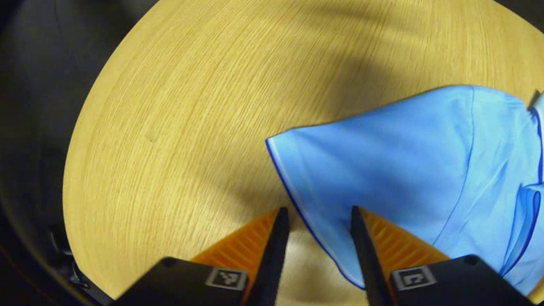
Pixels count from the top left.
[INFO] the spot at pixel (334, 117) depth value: 156 millimeters
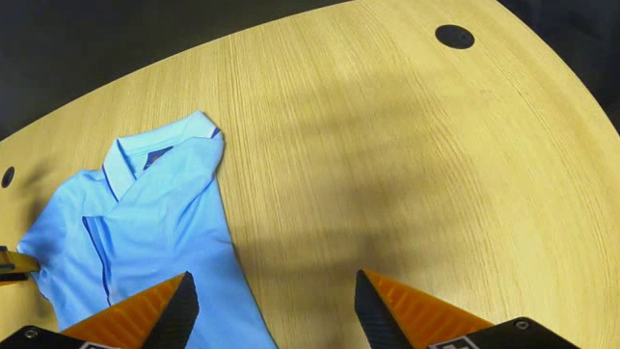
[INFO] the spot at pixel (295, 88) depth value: 366 millimeters
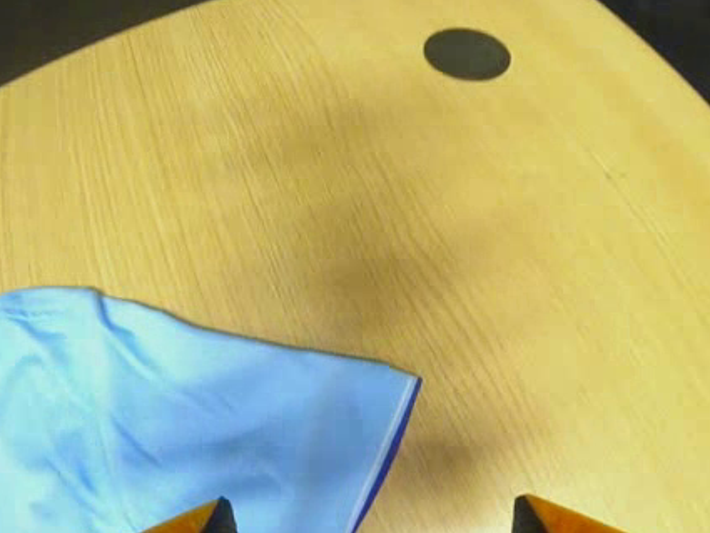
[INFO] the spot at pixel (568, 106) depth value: 275 millimeters
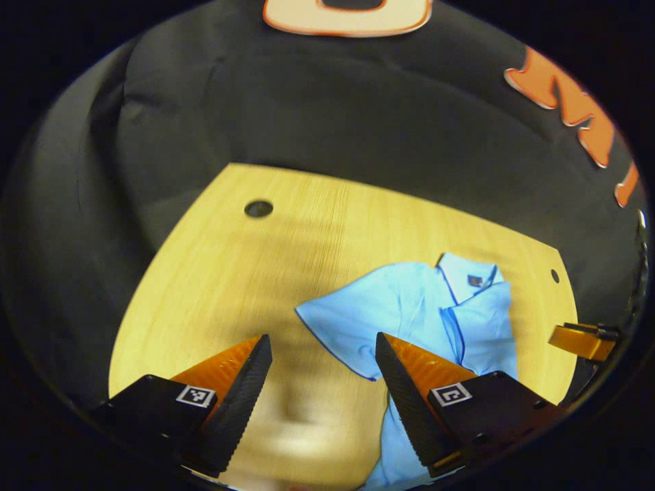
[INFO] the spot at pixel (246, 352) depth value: 111 millimeters
